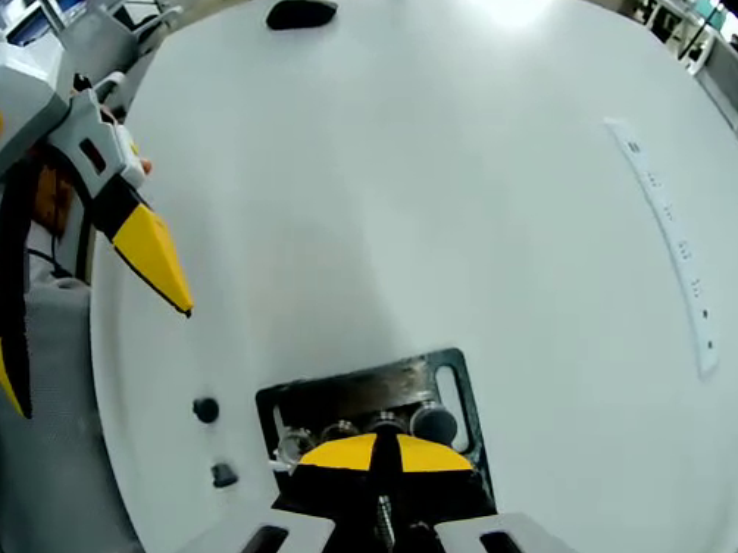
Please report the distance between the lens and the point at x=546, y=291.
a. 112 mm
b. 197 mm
b
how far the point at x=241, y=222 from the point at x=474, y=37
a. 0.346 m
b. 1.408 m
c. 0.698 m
a
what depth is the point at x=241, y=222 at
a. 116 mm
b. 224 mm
b
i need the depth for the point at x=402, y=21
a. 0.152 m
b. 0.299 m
b
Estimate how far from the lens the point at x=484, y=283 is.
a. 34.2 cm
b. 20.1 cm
b
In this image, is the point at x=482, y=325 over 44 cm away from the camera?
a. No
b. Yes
a
